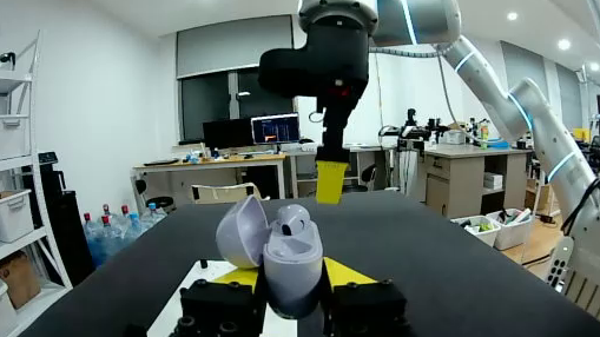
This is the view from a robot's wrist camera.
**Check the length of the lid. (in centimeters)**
3.3

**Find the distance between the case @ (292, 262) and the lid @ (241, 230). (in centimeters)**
2.5

